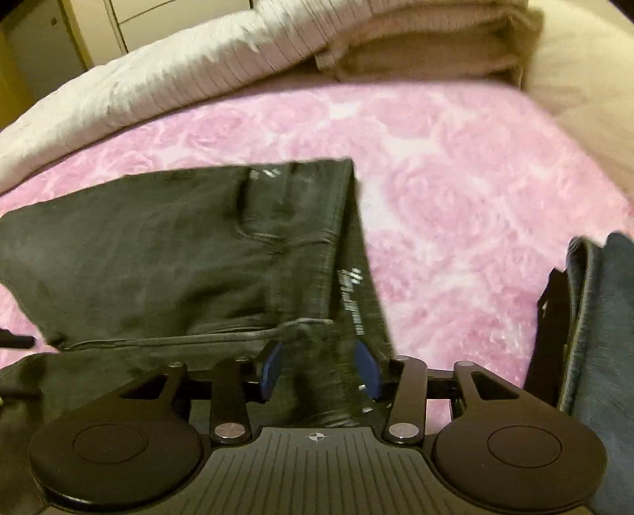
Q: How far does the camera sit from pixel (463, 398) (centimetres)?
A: about 6.8 cm
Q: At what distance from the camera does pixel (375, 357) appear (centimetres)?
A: about 10.6 cm
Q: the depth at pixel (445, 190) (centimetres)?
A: about 27.8 cm
